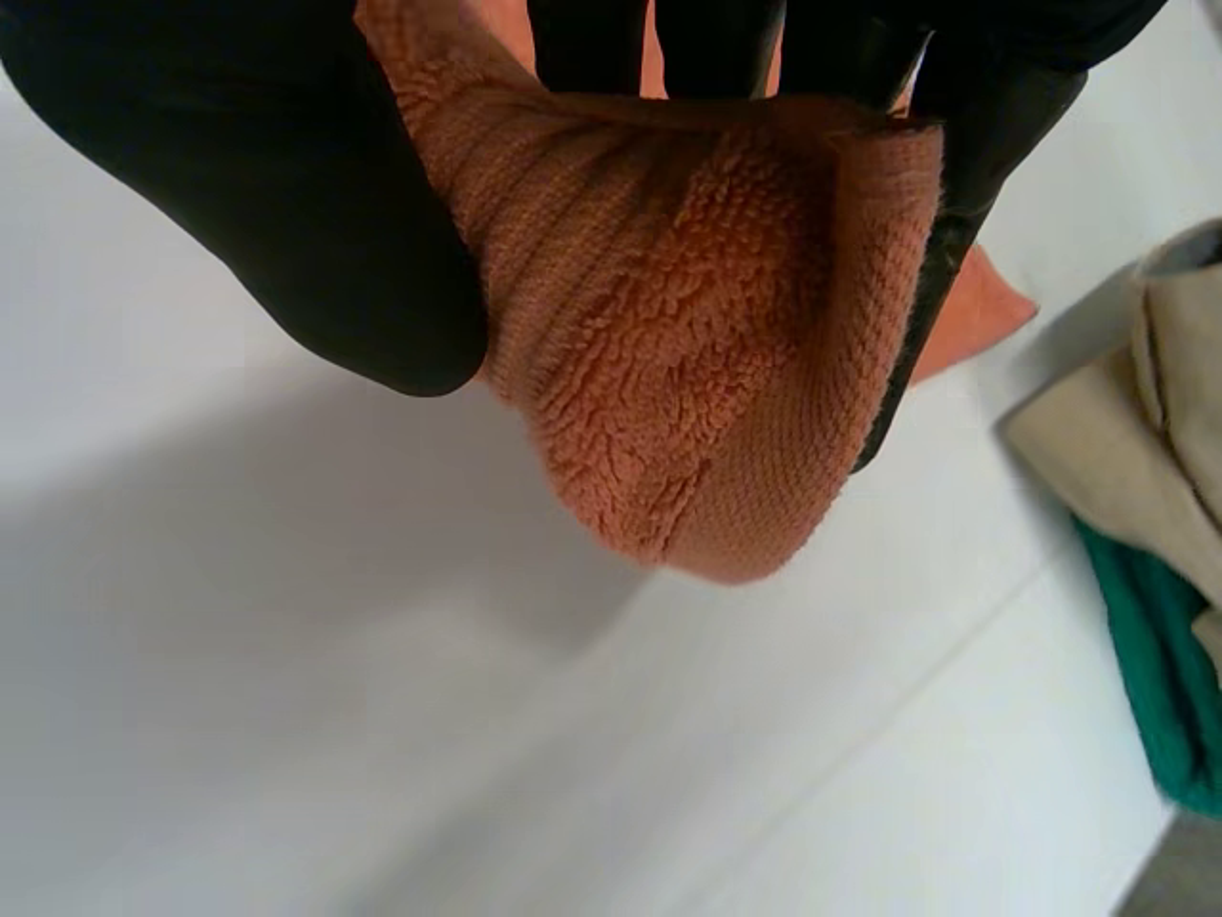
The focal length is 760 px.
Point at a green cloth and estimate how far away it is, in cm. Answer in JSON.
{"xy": [1169, 677], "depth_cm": 31.7}
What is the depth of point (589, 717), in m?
0.217
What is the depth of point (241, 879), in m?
0.172
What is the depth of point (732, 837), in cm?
23.0
